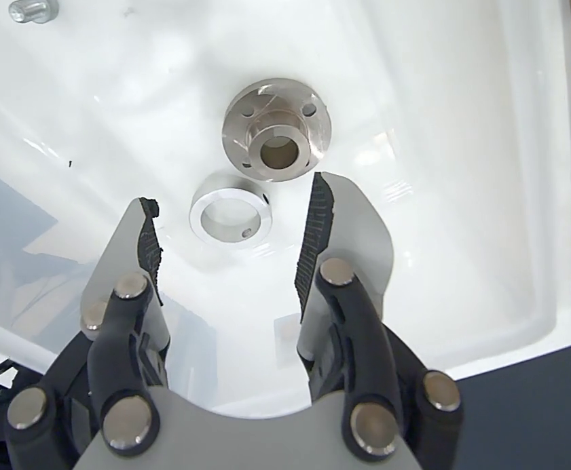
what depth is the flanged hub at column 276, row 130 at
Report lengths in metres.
0.146 m
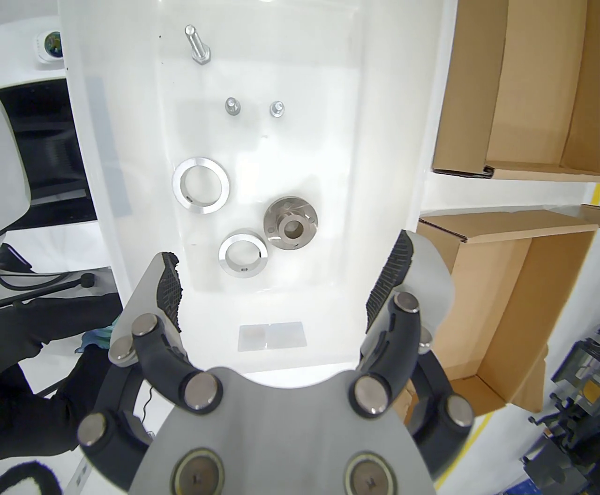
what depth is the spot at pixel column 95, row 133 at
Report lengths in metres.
0.187 m
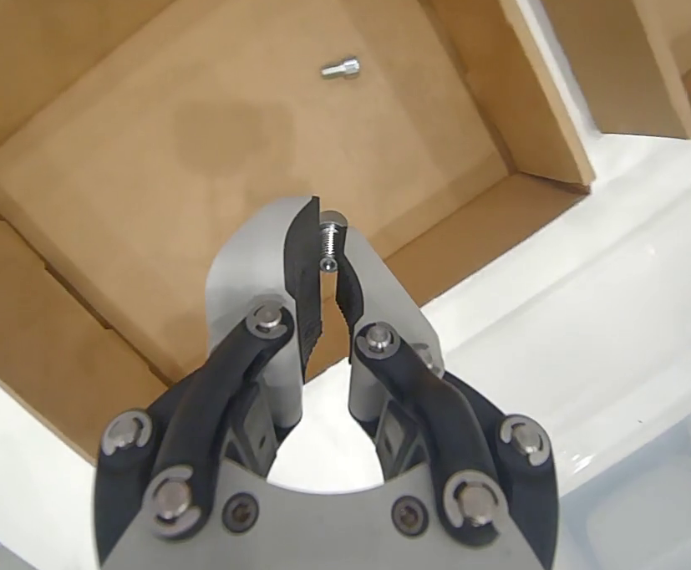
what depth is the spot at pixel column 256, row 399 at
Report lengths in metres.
0.084 m
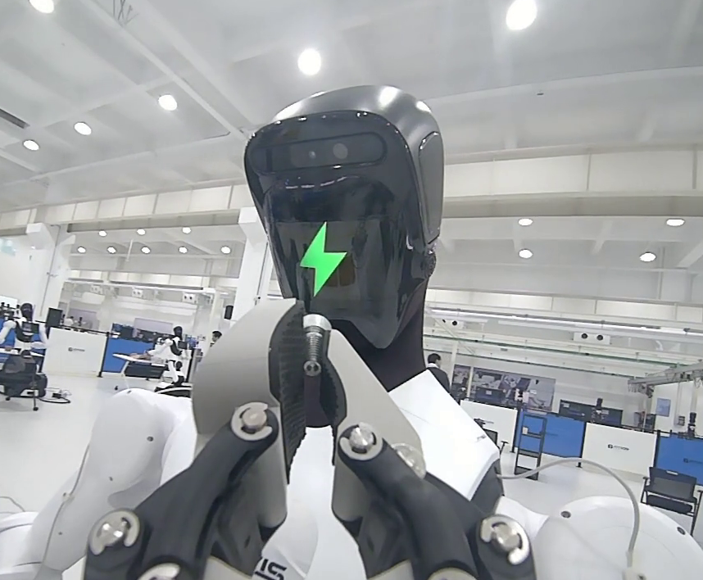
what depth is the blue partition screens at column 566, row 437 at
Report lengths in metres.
6.424 m
